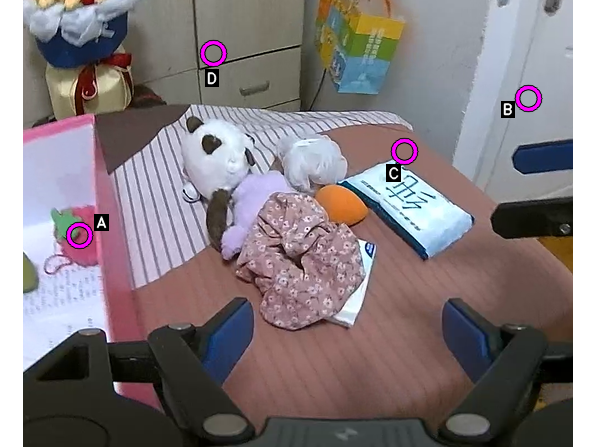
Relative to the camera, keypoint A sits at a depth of 33.3 cm.
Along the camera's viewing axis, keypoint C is 51.5 cm out.
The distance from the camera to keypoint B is 79.9 cm.
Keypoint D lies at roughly 107.8 cm from the camera.
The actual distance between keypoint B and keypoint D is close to 83.4 cm.
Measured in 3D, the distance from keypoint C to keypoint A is 39.3 cm.
